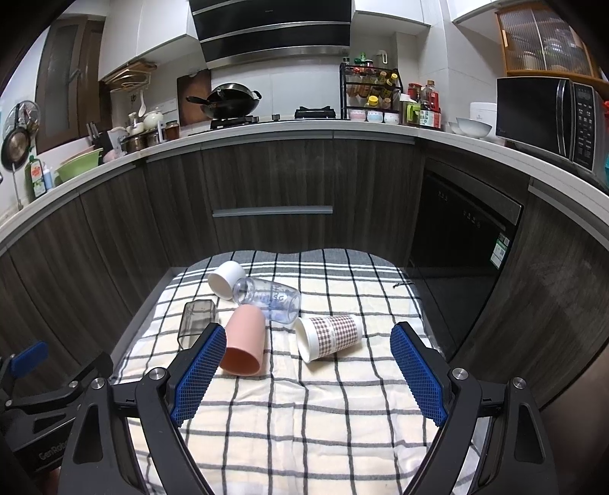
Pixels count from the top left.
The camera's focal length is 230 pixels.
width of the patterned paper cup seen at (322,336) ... 5.7cm
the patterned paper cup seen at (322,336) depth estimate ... 33.1cm
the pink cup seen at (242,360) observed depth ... 34.2cm
